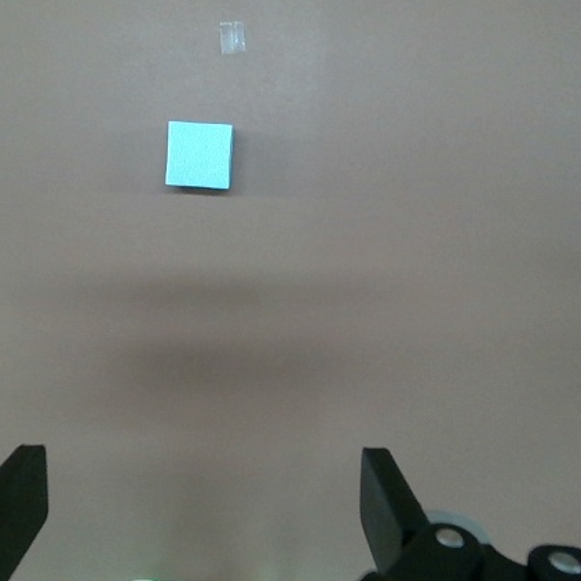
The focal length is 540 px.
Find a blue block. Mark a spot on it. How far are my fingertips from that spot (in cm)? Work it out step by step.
Where the fingertips would meet: at (206, 458), depth ~ 16.4 cm
Blue block: at (200, 146), depth ~ 51.1 cm
Ahead = object depth - fingertip depth = 51.1 - 16.4 = 34.7 cm
Right of the fingertips ~ -2.7 cm
Down from the fingertips ~ -16.7 cm
Total distance = sqrt(ahead**2 + right**2 + down**2) = sqrt(34.7**2 + (-2.7)**2 + (-16.7)**2) = 38.6 cm
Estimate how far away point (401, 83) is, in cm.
54.8
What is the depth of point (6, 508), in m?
0.12
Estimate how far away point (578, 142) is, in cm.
55.9
